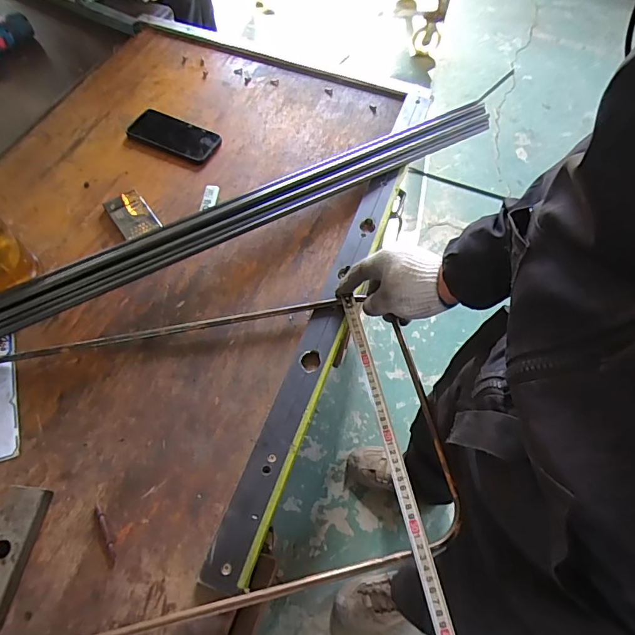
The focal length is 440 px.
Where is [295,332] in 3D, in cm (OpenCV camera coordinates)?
(-3.1, 2.1, 60.9)

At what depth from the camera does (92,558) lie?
0.466 metres

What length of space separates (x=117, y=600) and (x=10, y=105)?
3.313 ft

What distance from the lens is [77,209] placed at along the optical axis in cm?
71.6

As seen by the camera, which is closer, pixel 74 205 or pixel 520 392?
pixel 520 392

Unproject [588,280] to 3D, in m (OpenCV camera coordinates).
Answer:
(0.129, -0.018, 0.208)

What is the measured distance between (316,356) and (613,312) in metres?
0.421

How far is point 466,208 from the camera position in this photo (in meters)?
1.797

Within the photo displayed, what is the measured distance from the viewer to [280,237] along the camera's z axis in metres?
0.695

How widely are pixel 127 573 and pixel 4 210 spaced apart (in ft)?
1.943

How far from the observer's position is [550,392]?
23.4 centimetres

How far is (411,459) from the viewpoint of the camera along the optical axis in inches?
44.37

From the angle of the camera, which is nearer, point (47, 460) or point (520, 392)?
point (520, 392)

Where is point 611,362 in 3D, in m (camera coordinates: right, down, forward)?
(0.128, 0.020, 0.190)

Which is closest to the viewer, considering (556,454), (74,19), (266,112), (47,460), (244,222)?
(556,454)

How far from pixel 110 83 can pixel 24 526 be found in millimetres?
841

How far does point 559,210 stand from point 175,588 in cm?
49.0

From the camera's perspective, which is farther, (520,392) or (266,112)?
(266,112)

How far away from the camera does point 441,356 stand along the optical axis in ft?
4.686

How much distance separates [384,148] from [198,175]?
0.331 m

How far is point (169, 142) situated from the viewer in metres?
0.790

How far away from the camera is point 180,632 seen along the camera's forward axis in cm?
43.6

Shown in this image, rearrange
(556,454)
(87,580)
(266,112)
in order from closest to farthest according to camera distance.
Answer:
(556,454) → (87,580) → (266,112)
